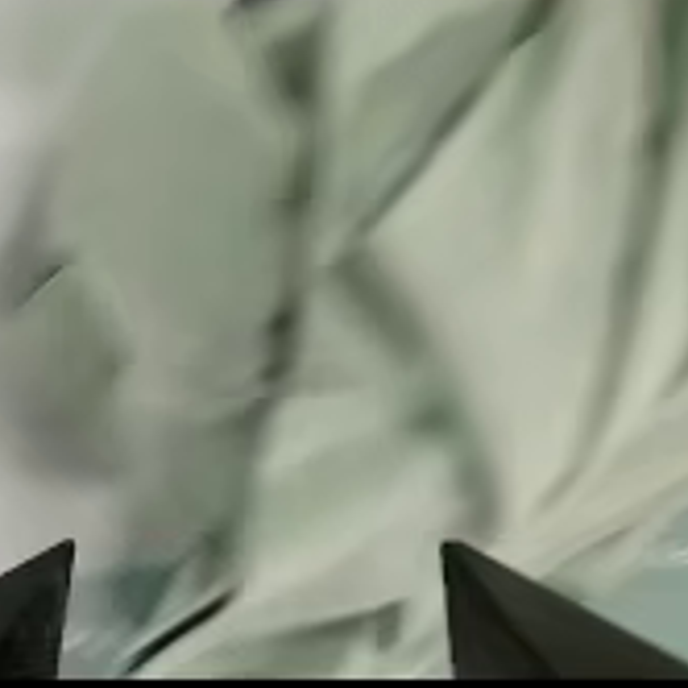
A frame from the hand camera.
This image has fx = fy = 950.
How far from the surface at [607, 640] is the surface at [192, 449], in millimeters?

153 millimeters

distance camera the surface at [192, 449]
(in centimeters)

27.4 centimeters

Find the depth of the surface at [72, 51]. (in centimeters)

23.4 centimeters

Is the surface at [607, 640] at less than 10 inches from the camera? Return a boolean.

True

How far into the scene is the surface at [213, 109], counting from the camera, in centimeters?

25.0 centimeters

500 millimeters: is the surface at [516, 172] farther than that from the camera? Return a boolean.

False

